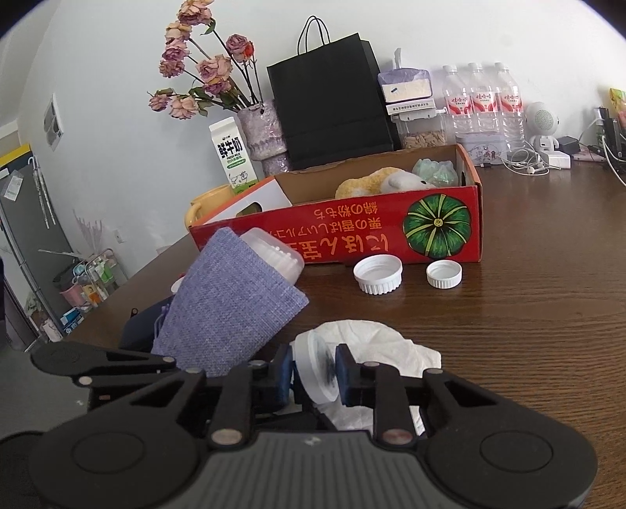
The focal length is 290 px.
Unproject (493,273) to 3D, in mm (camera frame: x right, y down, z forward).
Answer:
(151, -8, 211)

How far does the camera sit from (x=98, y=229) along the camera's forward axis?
1511mm

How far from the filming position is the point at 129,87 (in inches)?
32.33

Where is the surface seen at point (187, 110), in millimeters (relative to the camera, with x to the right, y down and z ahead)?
(-313, -425, 579)

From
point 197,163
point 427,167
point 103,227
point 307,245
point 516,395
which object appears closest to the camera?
point 516,395

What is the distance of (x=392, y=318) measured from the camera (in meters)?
0.206

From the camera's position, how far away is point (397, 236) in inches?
9.54

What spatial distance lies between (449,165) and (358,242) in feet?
0.658

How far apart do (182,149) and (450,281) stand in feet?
3.436

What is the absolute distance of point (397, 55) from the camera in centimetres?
43.2

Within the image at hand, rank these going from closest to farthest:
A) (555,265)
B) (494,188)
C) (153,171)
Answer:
(555,265) < (494,188) < (153,171)

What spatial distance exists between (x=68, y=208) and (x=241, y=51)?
81.43 inches

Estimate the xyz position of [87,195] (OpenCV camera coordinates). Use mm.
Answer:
(-1427, -547, 1366)

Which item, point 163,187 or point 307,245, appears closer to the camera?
point 307,245

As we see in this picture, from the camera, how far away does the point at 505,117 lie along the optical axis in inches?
18.11

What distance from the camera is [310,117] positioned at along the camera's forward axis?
1.953 feet

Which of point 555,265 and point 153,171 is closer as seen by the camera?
point 555,265

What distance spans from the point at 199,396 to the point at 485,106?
697 mm

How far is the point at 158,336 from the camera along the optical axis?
21.7cm

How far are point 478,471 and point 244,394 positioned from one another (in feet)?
0.199

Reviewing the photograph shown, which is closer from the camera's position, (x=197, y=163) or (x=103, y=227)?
(x=197, y=163)

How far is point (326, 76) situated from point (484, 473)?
2.255 ft

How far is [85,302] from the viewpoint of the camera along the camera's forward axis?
1765mm
